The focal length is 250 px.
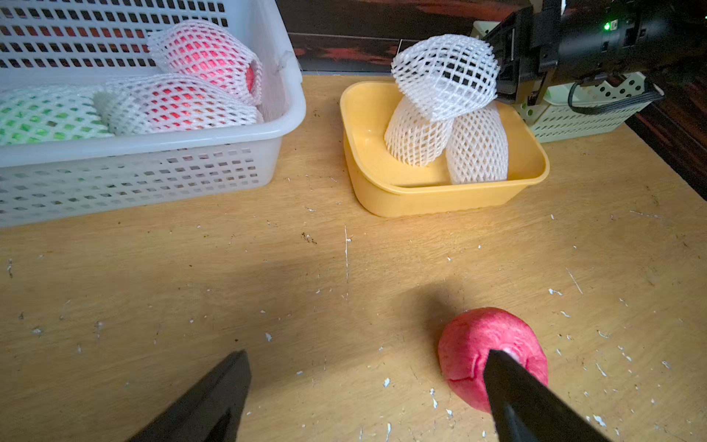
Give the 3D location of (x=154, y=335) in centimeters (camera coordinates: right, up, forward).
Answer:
(-16.4, -8.3, 19.5)

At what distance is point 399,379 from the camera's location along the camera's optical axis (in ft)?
0.70

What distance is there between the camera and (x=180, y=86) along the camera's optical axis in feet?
0.72

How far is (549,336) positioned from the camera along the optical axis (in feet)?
0.85

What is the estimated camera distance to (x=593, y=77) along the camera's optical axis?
22.4 cm

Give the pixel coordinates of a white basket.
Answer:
(152,145)

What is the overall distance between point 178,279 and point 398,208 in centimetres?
21.5

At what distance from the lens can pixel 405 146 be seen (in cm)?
30.6

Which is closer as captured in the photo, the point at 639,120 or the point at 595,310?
the point at 595,310

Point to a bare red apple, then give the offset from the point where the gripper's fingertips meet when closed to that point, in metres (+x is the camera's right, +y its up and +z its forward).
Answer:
(471, 343), offset (0.077, -0.029, 0.080)

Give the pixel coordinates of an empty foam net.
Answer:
[445, 76]

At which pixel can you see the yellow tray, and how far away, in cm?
[382, 191], 23.9 cm

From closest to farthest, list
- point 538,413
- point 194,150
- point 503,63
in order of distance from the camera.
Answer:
point 538,413
point 194,150
point 503,63

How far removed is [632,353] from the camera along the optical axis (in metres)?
0.27

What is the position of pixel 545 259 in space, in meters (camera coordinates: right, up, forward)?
(0.228, -0.041, 0.308)

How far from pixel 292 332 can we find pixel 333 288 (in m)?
0.05

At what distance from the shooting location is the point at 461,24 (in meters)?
0.43

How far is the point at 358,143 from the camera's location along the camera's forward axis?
0.33 metres

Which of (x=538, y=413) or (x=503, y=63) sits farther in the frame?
(x=503, y=63)

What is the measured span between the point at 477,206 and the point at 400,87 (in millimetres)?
162

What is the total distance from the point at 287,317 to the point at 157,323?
10.1cm
